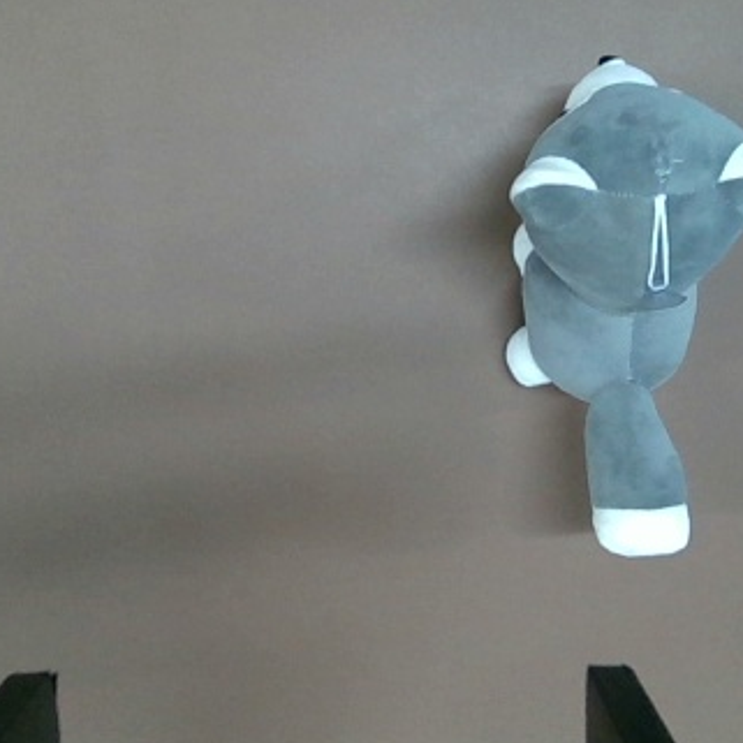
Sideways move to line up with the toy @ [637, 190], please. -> Right 13.5 centimeters
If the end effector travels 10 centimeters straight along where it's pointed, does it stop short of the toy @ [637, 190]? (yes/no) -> Yes
